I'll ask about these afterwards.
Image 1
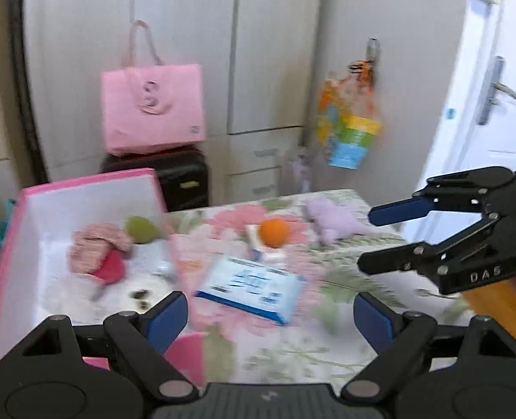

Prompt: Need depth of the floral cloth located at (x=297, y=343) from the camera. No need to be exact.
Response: 35 centimeters

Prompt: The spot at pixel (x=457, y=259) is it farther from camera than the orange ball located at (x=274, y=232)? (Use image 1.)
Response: nope

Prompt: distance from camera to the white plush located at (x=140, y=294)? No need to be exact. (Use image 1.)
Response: 30 centimeters

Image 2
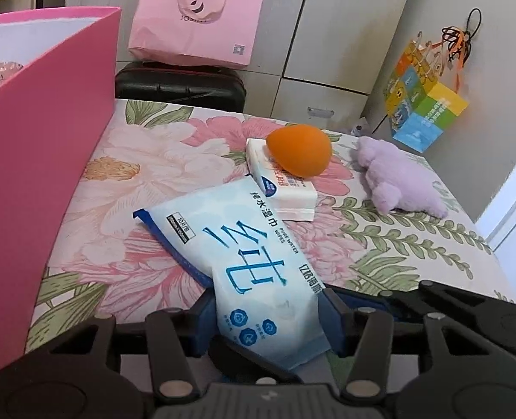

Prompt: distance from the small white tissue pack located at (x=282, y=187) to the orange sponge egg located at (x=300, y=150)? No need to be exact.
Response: 3 centimeters

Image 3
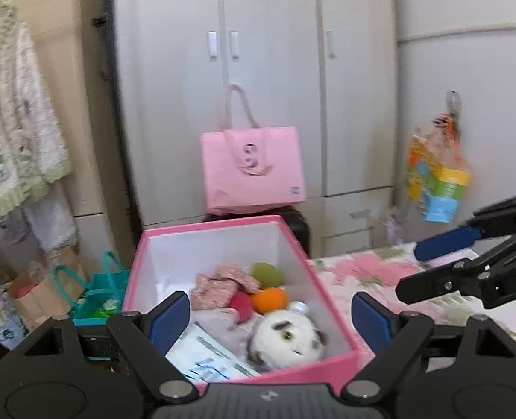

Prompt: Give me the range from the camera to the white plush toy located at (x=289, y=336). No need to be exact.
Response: 30 centimeters

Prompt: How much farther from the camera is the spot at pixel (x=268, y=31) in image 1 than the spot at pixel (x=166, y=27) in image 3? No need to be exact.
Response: 15 centimeters

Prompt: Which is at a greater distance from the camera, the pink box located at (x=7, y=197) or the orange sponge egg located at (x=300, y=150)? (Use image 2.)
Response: the orange sponge egg

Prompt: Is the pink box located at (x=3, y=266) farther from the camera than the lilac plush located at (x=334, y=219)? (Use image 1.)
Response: nope

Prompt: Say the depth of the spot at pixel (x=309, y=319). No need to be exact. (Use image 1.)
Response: 38 centimeters

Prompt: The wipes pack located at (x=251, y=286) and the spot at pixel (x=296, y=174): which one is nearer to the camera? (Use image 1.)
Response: the wipes pack located at (x=251, y=286)

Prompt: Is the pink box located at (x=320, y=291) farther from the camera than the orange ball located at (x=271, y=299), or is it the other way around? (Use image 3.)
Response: the orange ball

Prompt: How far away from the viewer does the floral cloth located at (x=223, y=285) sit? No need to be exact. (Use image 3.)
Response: 40 centimeters

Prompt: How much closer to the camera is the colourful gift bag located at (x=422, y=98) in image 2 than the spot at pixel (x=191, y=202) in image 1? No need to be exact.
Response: 38 centimeters

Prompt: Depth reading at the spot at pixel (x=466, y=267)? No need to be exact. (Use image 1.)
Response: 15 centimeters

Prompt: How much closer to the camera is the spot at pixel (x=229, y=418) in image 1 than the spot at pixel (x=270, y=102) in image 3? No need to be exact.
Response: 101 centimeters

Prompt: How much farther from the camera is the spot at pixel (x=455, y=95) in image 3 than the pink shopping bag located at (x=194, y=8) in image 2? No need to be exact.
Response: 19 centimeters

